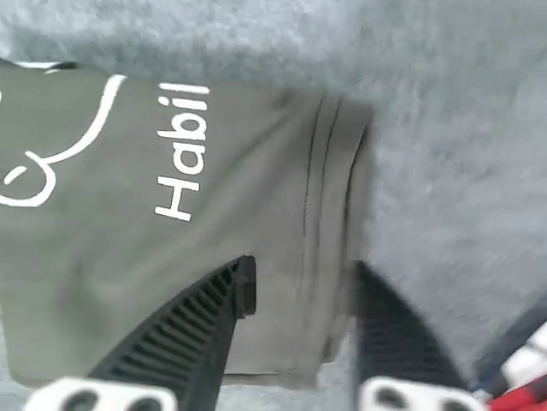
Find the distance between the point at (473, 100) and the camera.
177mm
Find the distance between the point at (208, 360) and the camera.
91mm
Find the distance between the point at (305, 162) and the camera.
179mm
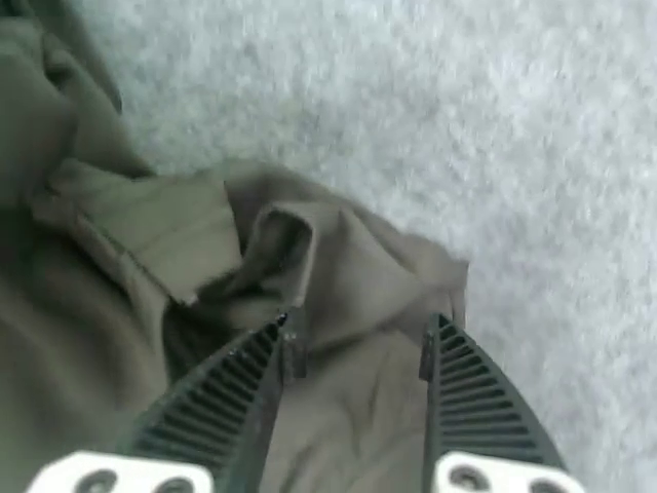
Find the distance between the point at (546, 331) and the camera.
194mm
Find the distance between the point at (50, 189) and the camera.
126mm
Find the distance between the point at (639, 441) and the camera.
206mm
